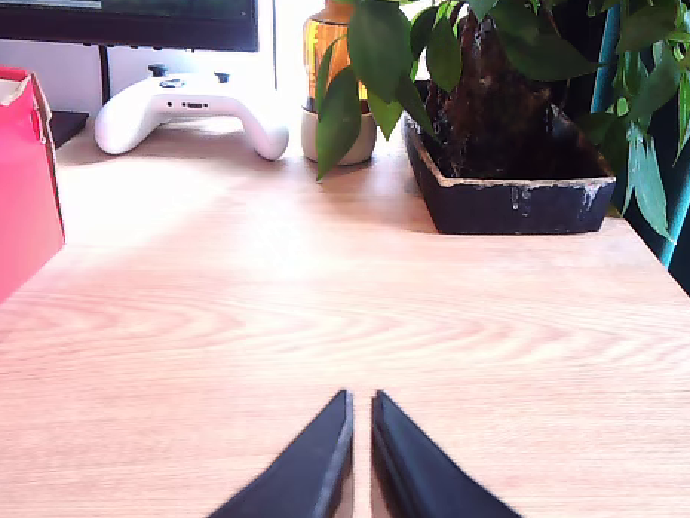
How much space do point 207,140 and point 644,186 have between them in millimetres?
360

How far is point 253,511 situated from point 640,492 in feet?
0.81

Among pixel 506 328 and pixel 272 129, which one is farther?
pixel 272 129

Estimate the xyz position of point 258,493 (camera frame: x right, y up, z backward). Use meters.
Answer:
(-0.011, -0.031, -0.090)

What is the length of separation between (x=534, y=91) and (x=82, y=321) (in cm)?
34.9

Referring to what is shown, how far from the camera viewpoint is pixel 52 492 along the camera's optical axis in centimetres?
27.2

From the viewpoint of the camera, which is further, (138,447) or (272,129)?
(272,129)

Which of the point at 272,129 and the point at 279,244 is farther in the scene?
the point at 272,129

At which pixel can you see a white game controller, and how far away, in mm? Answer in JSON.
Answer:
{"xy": [187, 110], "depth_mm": 575}

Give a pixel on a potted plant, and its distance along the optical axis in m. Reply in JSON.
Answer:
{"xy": [512, 184], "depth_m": 0.442}

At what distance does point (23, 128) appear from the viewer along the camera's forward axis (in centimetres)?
37.5

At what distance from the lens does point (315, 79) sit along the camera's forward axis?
1.741 ft

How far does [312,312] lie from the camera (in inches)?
15.01

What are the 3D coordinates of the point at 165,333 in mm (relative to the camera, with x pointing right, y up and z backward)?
(-96, -40, -361)

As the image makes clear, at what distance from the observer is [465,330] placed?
372mm

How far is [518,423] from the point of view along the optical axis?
312mm

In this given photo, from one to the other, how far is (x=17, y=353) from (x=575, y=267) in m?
0.33

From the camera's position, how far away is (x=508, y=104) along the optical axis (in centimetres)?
50.2

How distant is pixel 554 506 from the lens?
0.27 meters
